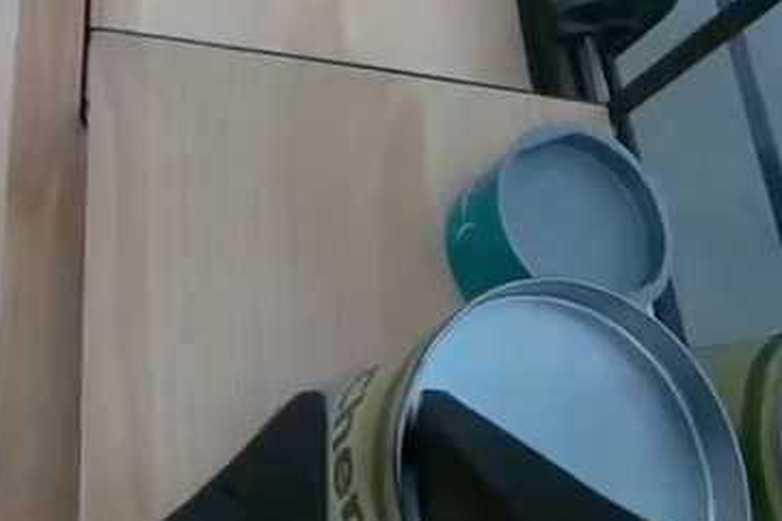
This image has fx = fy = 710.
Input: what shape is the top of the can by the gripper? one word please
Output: round
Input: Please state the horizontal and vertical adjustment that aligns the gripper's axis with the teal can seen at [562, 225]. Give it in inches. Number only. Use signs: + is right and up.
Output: (2.7, 0.1)
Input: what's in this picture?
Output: a gripper is closing on the rim of a pale yellowish can with a silver top, with a teal container next to it on a light wooden surface.
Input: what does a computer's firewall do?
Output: blocks unwanted network traffic
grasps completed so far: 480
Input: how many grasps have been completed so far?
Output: 480 grasps have been completed so far.
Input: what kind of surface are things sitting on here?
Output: light wood-look surface
